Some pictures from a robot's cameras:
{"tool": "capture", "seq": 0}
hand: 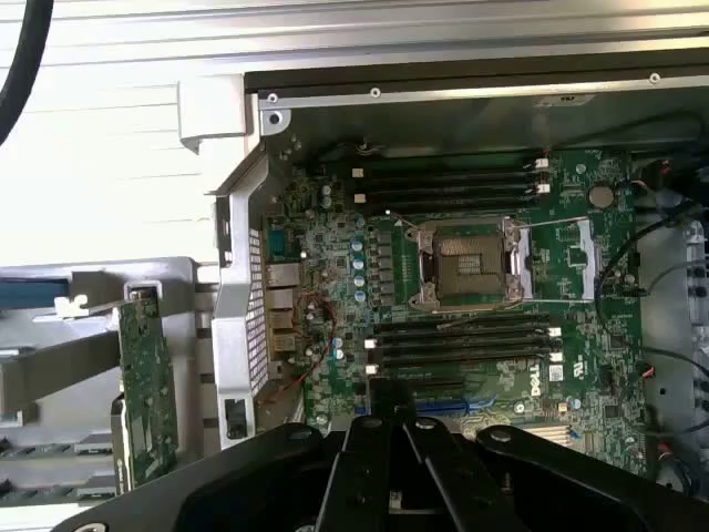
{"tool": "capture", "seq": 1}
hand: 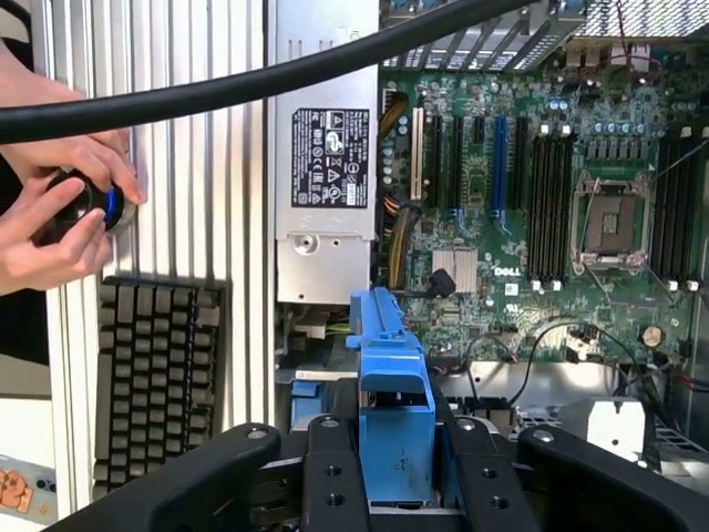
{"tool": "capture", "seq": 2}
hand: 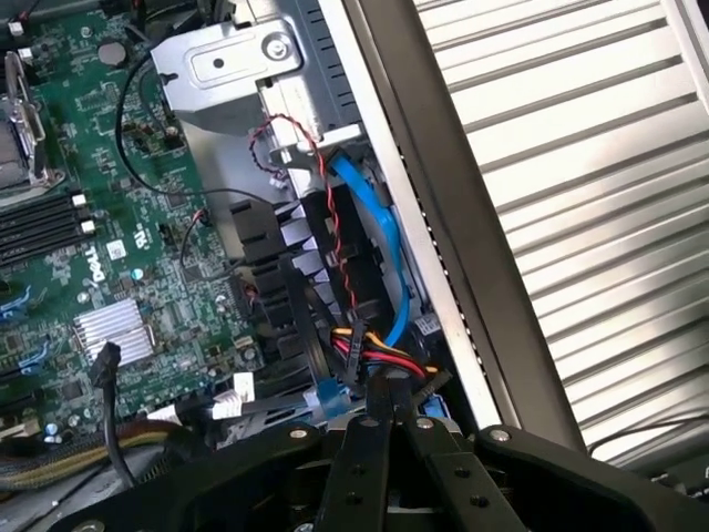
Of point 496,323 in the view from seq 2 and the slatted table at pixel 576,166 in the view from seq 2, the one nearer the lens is point 496,323 in the view from seq 2.
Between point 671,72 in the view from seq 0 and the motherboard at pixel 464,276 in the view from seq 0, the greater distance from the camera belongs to the motherboard at pixel 464,276 in the view from seq 0.
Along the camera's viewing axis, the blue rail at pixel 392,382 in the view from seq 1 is 12cm out.
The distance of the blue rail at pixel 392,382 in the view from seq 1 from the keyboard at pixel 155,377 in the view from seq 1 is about 40cm.
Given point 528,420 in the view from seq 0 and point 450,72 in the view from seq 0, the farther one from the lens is point 528,420 in the view from seq 0.
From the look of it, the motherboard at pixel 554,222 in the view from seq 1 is 44cm from the camera.
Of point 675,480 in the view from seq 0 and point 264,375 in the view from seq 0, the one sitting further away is point 675,480 in the view from seq 0.
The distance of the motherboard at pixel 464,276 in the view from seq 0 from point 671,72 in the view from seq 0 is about 19cm.
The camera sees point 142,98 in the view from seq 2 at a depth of 33cm.
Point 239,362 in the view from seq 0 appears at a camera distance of 21cm.
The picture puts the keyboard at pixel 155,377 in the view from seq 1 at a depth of 44cm.
